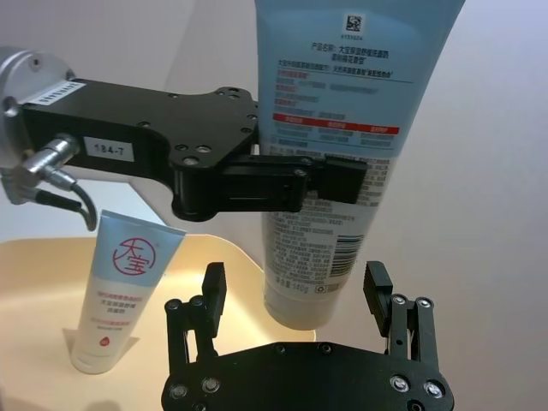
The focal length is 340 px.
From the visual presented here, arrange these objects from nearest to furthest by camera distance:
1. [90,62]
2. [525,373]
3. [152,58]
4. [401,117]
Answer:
[401,117] → [525,373] → [90,62] → [152,58]

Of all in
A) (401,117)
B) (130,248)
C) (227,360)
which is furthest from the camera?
(130,248)

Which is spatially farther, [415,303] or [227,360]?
[415,303]

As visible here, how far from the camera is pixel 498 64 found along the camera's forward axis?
14.21 inches

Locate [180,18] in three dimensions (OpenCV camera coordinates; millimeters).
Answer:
(-211, -414, 738)

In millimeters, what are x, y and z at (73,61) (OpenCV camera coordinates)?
(-419, -299, 690)

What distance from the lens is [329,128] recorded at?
0.465 feet

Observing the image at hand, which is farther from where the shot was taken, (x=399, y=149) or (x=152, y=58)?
(x=152, y=58)

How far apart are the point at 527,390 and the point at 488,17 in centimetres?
39.8

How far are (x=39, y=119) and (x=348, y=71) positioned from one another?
12.7cm

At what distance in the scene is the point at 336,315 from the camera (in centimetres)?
46.8

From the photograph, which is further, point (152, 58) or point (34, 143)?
point (152, 58)

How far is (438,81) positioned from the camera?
397mm

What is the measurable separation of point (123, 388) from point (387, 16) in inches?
15.84

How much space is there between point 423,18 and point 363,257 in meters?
0.360

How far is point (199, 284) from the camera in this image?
22.10 inches

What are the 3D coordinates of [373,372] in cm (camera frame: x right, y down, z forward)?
(3.3, 5.6, 11.1)

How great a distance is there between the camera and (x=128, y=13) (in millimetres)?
687

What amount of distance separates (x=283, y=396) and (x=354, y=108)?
0.357ft

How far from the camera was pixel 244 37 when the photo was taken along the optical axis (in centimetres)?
60.8

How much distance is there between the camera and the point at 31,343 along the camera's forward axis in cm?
35.2

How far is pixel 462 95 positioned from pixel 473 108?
2.0 centimetres

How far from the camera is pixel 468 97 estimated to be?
378 mm
